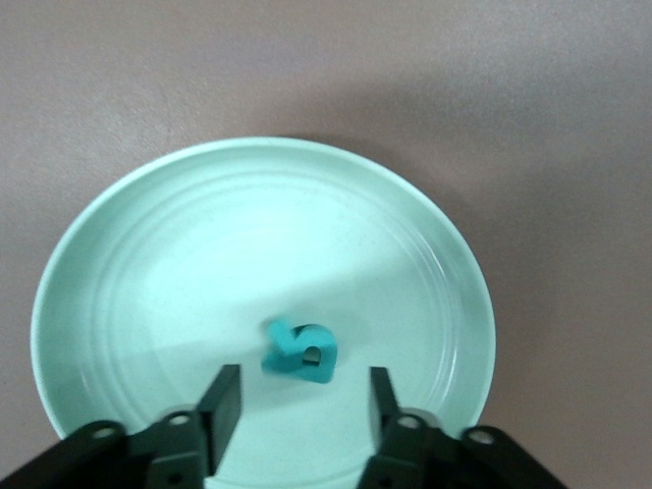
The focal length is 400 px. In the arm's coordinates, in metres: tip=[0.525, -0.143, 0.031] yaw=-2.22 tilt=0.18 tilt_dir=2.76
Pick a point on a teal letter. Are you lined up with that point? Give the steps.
Teal letter: pixel (299, 351)
Spot straight below the gripper: (304, 366)
Gap right in the picture ≈ -0.003 m
Gap up in the picture ≈ 0.008 m
Picture right, in the arm's axes = (cos(yaw), sin(yaw)) = (cos(-2.22), sin(-2.22)) = (-0.605, -0.797)
Picture up, in the arm's axes = (-sin(yaw), cos(yaw)) = (0.797, -0.605)
Move = gap right × picture right + gap up × picture up = -0.003 × (-0.605, -0.797) + 0.008 × (0.797, -0.605) = (0.008, -0.002) m
Goal = tip + move = (0.525, -0.143) + (0.008, -0.002) = (0.533, -0.145) m
Length of the move = √(0.008² + (-0.002)²) = 0.008 m
Lined up (within 0.02 m)? 0.008 < 0.02, so yes
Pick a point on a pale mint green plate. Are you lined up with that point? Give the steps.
Pale mint green plate: pixel (153, 265)
Spot straight below the gripper: (304, 366)
Gap right in the picture ≈ -0.068 m
Gap up in the picture ≈ 0.050 m
Picture right, in the arm's axes = (cos(yaw), sin(yaw)) = (cos(-2.22), sin(-2.22)) = (-0.605, -0.797)
Picture up, in the arm's axes = (-sin(yaw), cos(yaw)) = (0.797, -0.605)
Move = gap right × picture right + gap up × picture up = -0.068 × (-0.605, -0.797) + 0.050 × (0.797, -0.605) = (0.081, 0.024) m
Goal = tip + move = (0.525, -0.143) + (0.081, 0.024) = (0.606, -0.119) m
Length of the move = √(0.081² + 0.024²) = 0.084 m
Lined up (within 0.02 m)? 0.084 ≥ 0.02, so no
